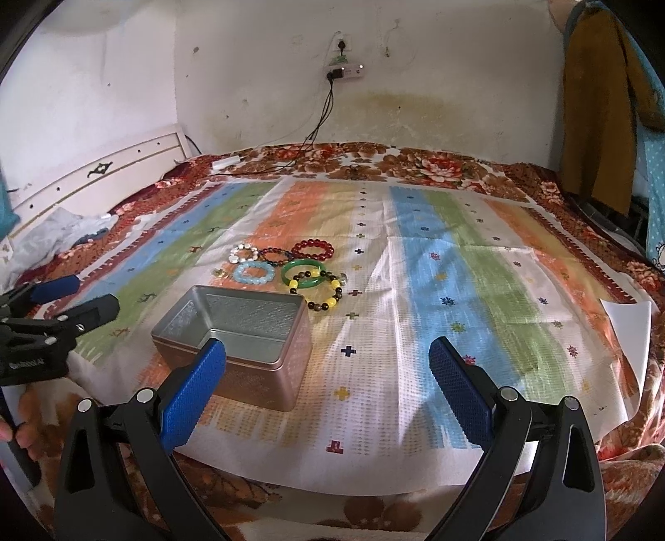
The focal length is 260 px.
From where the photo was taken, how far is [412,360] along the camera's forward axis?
260 mm

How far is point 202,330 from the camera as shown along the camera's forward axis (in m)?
0.28

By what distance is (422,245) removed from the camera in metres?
0.47

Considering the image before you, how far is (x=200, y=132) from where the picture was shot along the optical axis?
3.811ft

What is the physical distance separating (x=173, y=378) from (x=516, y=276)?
511mm

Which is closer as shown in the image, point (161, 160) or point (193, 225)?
point (193, 225)

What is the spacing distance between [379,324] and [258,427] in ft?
0.60

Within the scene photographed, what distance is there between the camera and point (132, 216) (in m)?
0.67

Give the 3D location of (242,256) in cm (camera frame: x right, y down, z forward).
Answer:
(-16.7, -3.1, 46.1)

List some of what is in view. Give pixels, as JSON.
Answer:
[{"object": "green bangle", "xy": [287, 267]}]

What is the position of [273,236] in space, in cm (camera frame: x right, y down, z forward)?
(-12.0, -7.5, 51.7)

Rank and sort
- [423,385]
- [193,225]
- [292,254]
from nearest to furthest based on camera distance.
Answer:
1. [423,385]
2. [292,254]
3. [193,225]

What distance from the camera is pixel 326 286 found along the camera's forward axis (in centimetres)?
38.4

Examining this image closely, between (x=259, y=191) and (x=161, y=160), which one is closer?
(x=259, y=191)

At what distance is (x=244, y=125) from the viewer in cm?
112.1

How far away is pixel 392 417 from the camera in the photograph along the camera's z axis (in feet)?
0.65

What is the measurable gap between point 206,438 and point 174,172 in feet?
4.16

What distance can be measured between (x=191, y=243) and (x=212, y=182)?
0.56m
